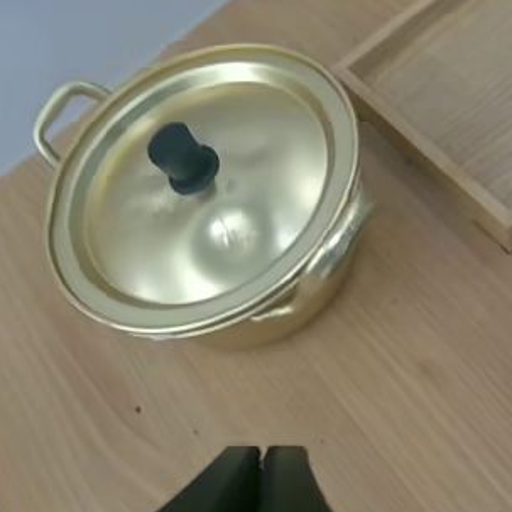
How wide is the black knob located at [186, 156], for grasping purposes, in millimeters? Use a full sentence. Measured across, the black knob located at [186, 156] comes to 19 millimeters.
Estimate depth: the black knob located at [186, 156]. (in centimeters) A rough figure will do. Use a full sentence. The black knob located at [186, 156] has a depth from the camera of 27 centimeters.
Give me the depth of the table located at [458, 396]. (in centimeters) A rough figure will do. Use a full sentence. The depth of the table located at [458, 396] is 29 centimeters.
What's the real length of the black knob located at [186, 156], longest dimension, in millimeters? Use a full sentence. Based on the photo, the length of the black knob located at [186, 156] is estimated at 30 millimeters.
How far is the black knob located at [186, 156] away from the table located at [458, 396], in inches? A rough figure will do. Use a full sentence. The black knob located at [186, 156] and the table located at [458, 396] sit about 6 inches from each other.
